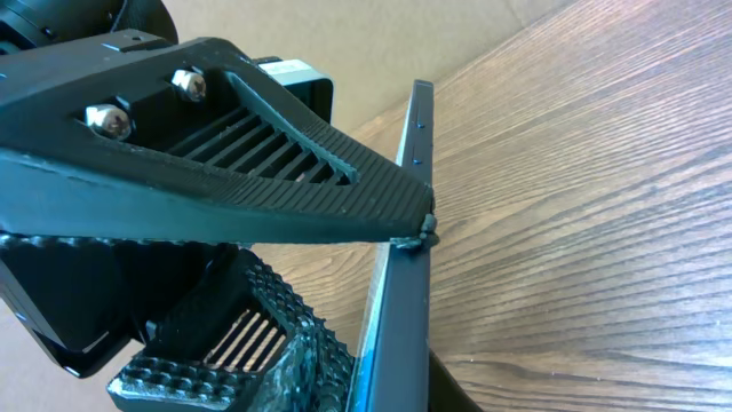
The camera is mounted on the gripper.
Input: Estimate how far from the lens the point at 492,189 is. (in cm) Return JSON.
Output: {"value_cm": 33.4}
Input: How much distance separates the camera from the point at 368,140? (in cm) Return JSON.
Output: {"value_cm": 56.5}
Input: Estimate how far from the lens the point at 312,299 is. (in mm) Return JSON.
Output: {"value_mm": 440}
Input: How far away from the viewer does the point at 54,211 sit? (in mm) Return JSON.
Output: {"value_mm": 64}
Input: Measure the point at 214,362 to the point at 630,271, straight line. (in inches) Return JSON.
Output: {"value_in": 9.1}
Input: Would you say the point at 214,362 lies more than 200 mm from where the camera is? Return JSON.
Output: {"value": false}
